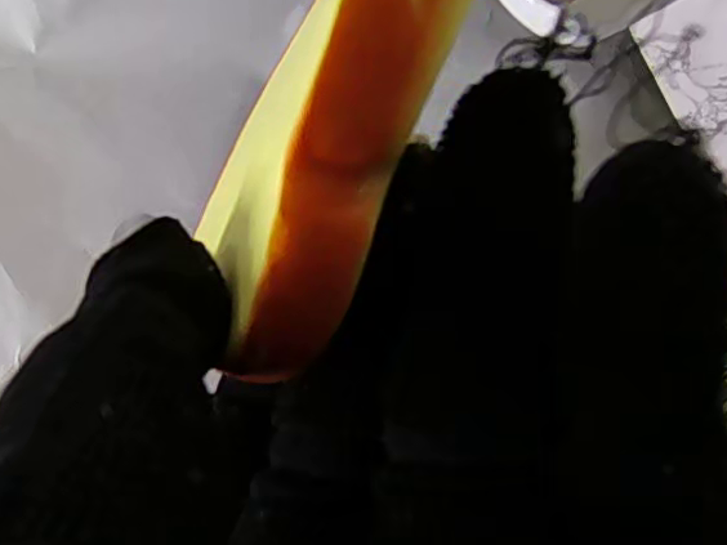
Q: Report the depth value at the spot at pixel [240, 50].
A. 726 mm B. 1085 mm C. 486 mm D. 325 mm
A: A.
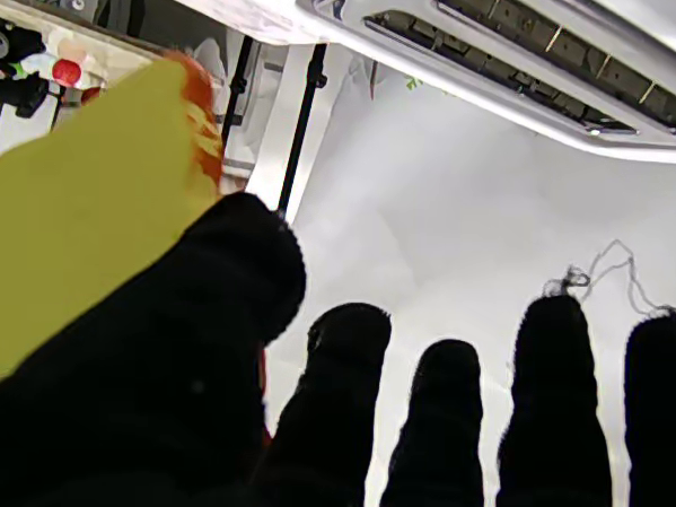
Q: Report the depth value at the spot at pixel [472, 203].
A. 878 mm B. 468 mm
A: A.
